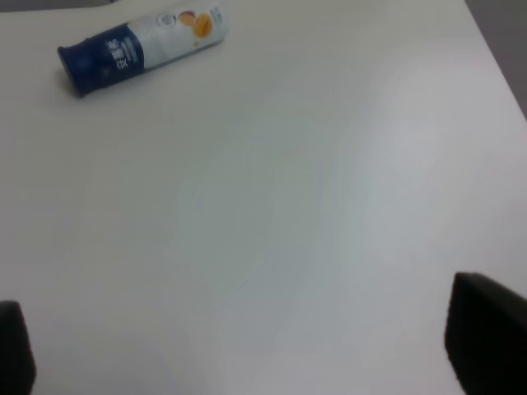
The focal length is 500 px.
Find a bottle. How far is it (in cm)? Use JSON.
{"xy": [128, 49], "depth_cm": 49.7}
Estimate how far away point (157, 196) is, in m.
0.450
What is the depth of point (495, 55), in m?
0.608
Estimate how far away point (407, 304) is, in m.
0.396
